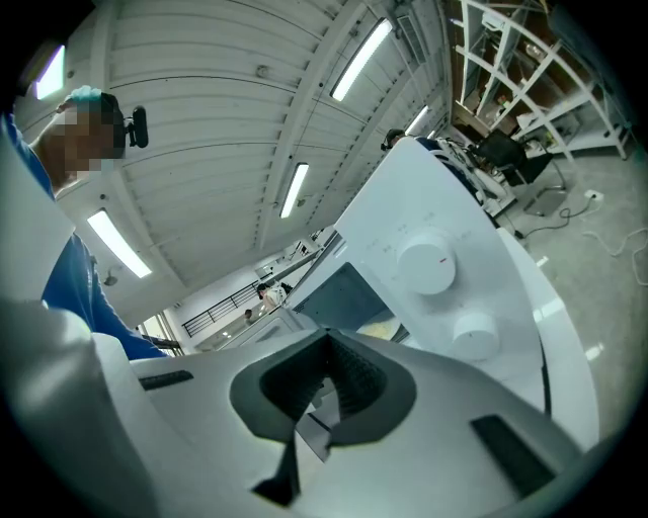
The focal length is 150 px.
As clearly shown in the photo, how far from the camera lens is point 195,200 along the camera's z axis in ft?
5.170

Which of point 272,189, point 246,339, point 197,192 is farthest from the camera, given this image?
point 272,189

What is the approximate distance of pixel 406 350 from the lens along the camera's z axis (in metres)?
0.067

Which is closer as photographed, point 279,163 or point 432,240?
point 432,240

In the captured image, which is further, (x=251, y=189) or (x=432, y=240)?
(x=251, y=189)

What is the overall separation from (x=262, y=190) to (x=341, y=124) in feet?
5.881

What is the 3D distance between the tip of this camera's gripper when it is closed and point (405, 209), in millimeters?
102

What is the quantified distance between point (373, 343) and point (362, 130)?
370.6 centimetres

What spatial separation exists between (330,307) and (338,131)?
2989 millimetres

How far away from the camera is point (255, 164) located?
1851mm

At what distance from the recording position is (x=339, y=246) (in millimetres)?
193

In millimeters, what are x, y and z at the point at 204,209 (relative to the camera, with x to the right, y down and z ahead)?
(-1736, -638, 1785)

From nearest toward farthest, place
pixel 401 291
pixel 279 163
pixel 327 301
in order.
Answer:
pixel 401 291 < pixel 327 301 < pixel 279 163

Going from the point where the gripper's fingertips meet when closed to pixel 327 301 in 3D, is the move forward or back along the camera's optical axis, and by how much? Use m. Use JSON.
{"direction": "forward", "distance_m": 0.349}

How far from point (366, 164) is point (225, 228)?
11.909 ft

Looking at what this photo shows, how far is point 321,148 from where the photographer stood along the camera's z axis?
2.397 meters

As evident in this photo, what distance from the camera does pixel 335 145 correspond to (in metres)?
2.547

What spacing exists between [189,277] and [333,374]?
3.671 metres

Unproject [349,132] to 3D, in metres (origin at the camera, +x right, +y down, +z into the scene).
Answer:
(0.453, -2.353, 2.442)

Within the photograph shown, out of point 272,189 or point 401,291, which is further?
point 272,189

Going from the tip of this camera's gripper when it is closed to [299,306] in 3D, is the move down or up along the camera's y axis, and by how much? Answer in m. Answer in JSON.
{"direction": "down", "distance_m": 0.081}

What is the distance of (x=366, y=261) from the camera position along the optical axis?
127 millimetres

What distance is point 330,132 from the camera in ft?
7.177

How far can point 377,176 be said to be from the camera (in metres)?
0.094

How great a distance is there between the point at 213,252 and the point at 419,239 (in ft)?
11.013

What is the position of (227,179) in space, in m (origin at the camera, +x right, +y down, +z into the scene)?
(-1.323, -1.008, 1.714)

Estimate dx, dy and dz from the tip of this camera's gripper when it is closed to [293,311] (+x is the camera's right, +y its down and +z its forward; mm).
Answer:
(-80, 97, 278)
